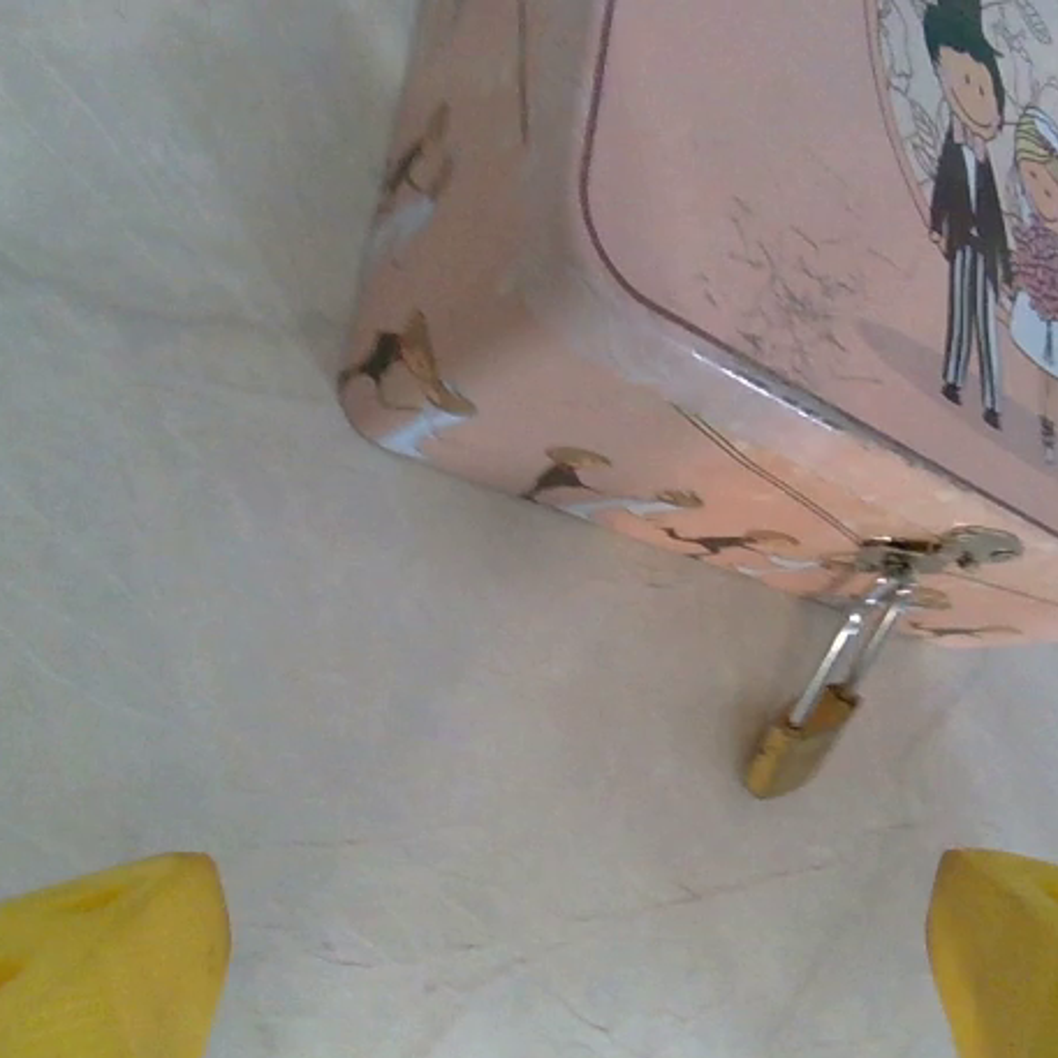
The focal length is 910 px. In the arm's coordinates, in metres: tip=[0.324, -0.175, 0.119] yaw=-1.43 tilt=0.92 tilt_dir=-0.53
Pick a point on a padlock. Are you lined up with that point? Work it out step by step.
Padlock: pixel (797, 746)
Spot straight below the gripper: (236, 838)
Offset right in the image ≈ 0.132 m
Offset up in the image ≈ 0.016 m
Image right, in the arm's axes = (cos(yaw), sin(yaw)) = (cos(-1.43), sin(-1.43)) = (0.140, -0.990)
Image up, in the arm's axes = (-sin(yaw), cos(yaw)) = (0.990, 0.140)
Move = offset right * image right + offset up * image up = 0.132 * (0.140, -0.990) + 0.016 * (0.990, 0.140) = (0.034, -0.128) m
Goal = tip + move = (0.324, -0.175) + (0.034, -0.128) = (0.358, -0.303) m
Length of the move = sqrt(0.034^2 + (-0.128)^2) = 0.132 m
Lined up (within 0.02 m)? 0.132 >= 0.02, so no
